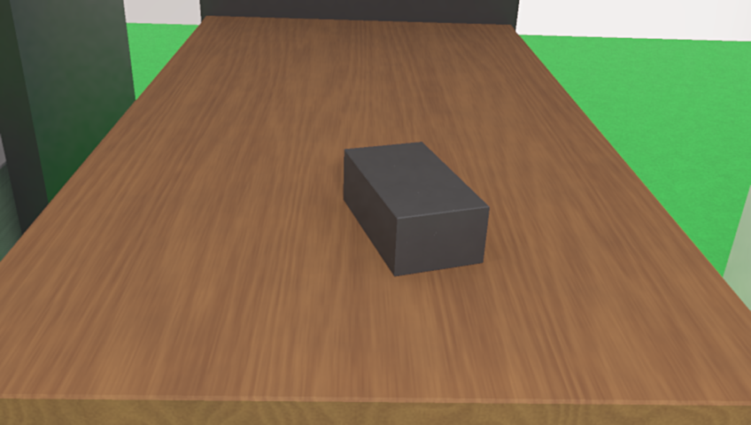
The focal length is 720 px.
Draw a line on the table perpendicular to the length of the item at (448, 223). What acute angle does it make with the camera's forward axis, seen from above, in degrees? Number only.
71
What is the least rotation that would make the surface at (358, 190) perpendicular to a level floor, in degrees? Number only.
0
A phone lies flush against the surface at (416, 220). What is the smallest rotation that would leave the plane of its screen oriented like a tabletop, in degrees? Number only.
89
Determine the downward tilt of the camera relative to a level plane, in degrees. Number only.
27
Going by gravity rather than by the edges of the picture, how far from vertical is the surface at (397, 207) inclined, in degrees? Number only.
89
